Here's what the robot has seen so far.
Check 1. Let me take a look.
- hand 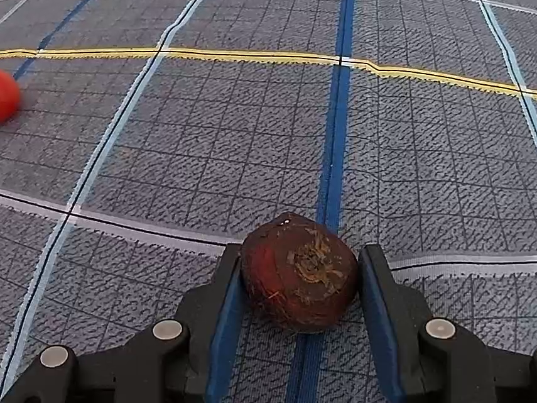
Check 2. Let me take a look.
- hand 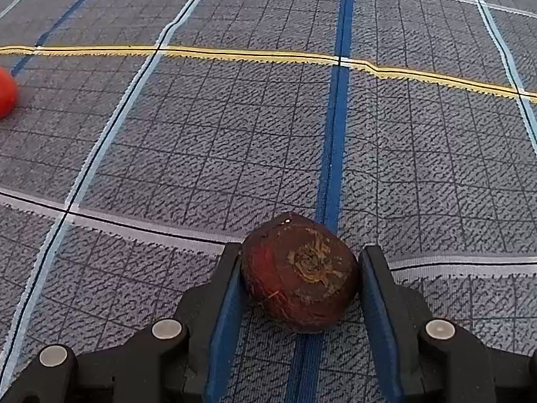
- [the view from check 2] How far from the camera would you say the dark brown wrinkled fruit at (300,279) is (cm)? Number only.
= 10.0
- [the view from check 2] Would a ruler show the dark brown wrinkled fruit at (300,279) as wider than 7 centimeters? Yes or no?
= No
